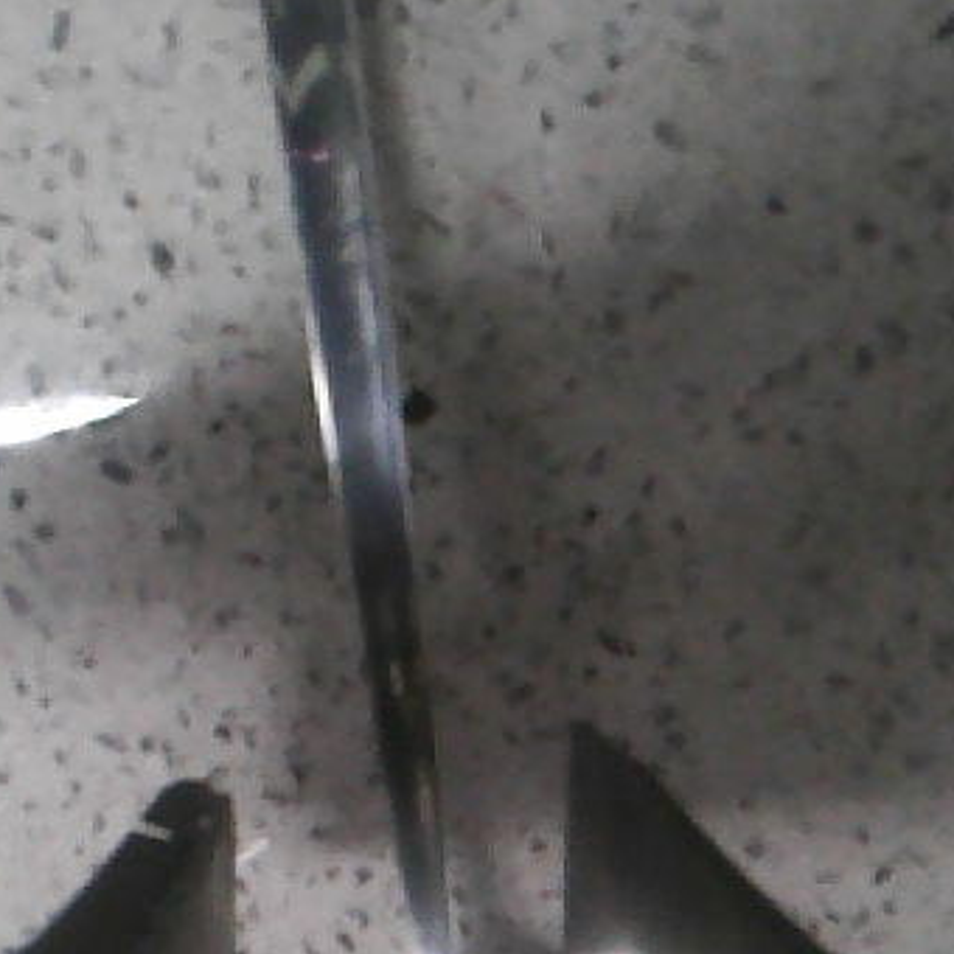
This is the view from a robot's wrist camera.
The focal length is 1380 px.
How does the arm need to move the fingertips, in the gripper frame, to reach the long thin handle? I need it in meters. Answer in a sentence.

The arm brings its fingertips to the long thin handle by translating the gripper 0.01 meters left, 0.04 meters up and 0.03 meters forward.

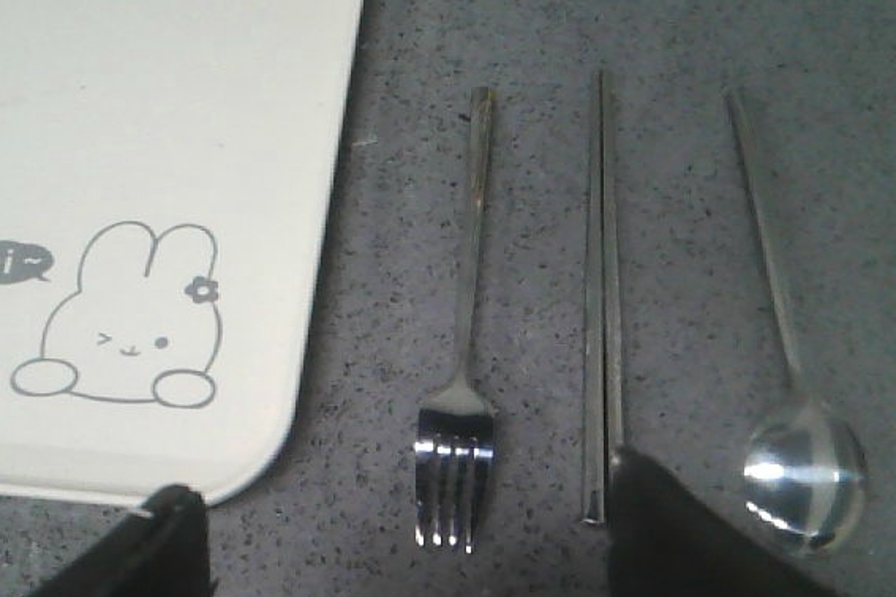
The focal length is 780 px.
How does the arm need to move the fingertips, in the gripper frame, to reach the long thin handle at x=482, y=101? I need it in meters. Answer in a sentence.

The arm brings its fingertips to the long thin handle at x=482, y=101 by translating the gripper 0.03 meters right, 0.04 meters up and 0.23 meters forward.

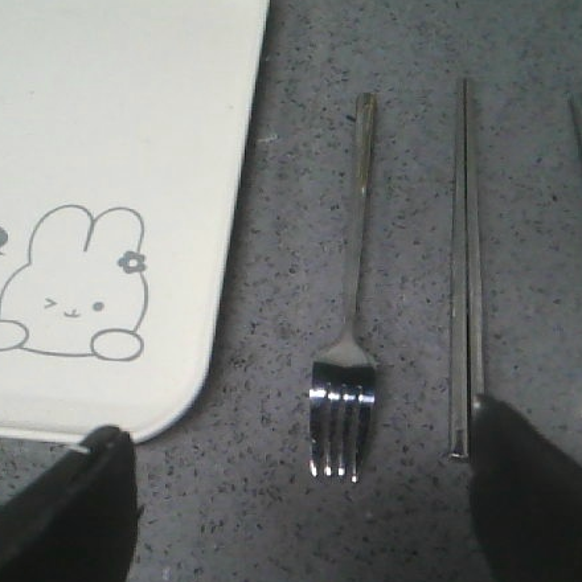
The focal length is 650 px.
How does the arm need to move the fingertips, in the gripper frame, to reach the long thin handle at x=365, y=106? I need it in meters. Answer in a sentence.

The arm brings its fingertips to the long thin handle at x=365, y=106 by translating the gripper 0.03 meters right, 0.04 meters up and 0.23 meters forward.

